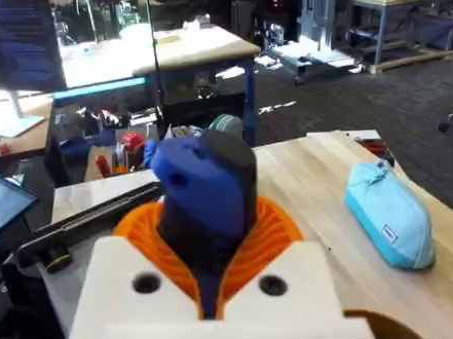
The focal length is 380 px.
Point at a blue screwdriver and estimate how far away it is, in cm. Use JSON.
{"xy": [203, 189], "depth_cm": 13.9}
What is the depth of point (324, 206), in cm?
77.5
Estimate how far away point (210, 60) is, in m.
2.370
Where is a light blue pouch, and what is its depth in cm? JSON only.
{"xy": [391, 217], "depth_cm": 62.5}
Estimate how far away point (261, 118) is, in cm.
298.2
